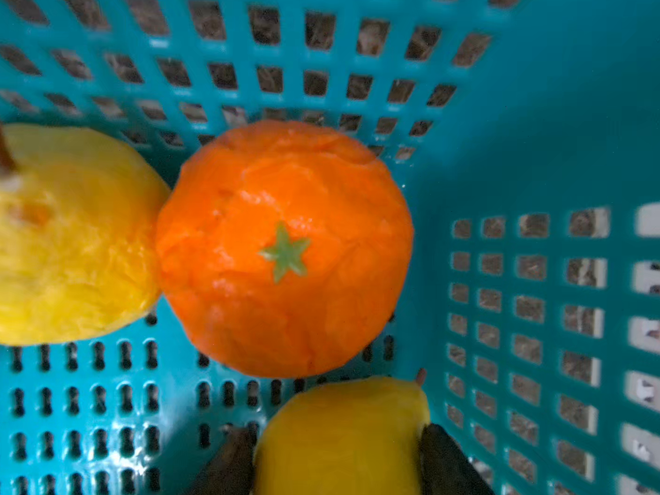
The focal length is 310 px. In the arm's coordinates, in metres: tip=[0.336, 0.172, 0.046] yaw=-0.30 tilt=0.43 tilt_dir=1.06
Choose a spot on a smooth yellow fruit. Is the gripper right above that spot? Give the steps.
Smooth yellow fruit: at (336, 480)
Going straight down, the gripper lands at: (334, 443)
Gap right in the picture ≈ -0.001 m
Gap up in the picture ≈ 0.004 m
Picture right, in the arm's axes = (cos(yaw), sin(yaw)) = (cos(-0.30), sin(-0.30)) = (0.955, -0.296)
Picture up, in the arm's axes = (-sin(yaw), cos(yaw)) = (0.296, 0.955)
Move = gap right * picture right + gap up * picture up = -0.001 * (0.955, -0.296) + 0.004 * (0.296, 0.955) = (0.000, 0.004) m
Goal = tip + move = (0.336, 0.172) + (0.000, 0.004) = (0.336, 0.176) m
Length of the move = sqrt(0.000^2 + 0.004^2) = 0.004 m
Lined up (within 0.02 m)? 0.004 < 0.02, so yes
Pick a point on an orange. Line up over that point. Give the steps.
Orange: at (286, 223)
Going straight down, the gripper lands at: (334, 443)
Gap right in the picture ≈ -0.012 m
Gap up in the picture ≈ 0.059 m
Picture right, in the arm's axes = (cos(yaw), sin(yaw)) = (cos(-0.30), sin(-0.30)) = (0.955, -0.296)
Picture up, in the arm's axes = (-sin(yaw), cos(yaw)) = (0.296, 0.955)
Move = gap right * picture right + gap up * picture up = -0.012 * (0.955, -0.296) + 0.059 * (0.296, 0.955) = (0.006, 0.060) m
Goal = tip + move = (0.336, 0.172) + (0.006, 0.060) = (0.342, 0.232) m
Length of the move = sqrt(0.006^2 + 0.060^2) = 0.060 m
Lined up to begin with (within 0.02 m)? 0.060 >= 0.02, so no
